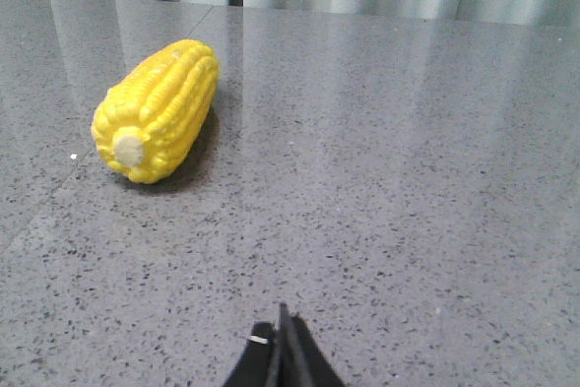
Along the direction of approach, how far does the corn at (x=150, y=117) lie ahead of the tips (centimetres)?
approx. 14.0 cm
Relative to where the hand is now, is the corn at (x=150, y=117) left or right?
left
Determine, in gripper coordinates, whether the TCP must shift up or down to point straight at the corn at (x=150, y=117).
up
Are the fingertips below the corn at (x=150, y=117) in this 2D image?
yes
